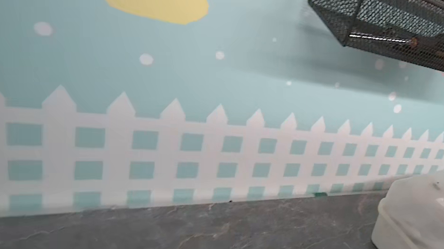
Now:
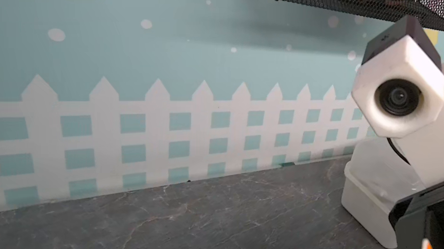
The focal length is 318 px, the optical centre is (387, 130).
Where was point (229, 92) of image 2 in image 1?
[279, 121]
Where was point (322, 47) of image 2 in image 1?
[366, 86]
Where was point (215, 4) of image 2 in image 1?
[279, 41]
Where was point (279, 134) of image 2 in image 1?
[317, 164]
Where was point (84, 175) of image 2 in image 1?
[142, 185]
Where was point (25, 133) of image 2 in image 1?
[102, 143]
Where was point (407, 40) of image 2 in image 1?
moved
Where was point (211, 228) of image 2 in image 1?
out of view
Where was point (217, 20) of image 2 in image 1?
[278, 56]
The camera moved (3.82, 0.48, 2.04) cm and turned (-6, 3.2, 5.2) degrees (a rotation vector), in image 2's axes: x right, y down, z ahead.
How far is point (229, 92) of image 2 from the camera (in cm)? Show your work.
In image 1: (279, 121)
Lens distortion: small
Without the rotation = (279, 121) rotated by (6, -3.2, -5.2) degrees = (256, 98)
Shift in x = 256 - 229 = 27 px
Pixels from centre = 256 - 387 = -131 px
Depth = (focal length * move right - pixels from centre * move ahead) / shift = (318 * 3.82 - (-131) * 2.04) / 27 = (1214.76 - (-267.24)) / 27 = 1482 / 27 = 54.9 cm
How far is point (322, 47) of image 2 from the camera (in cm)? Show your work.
In image 1: (366, 86)
Lens distortion: small, but non-square pixels can throw off triangulation
Depth by eye ≈ 64.0 cm
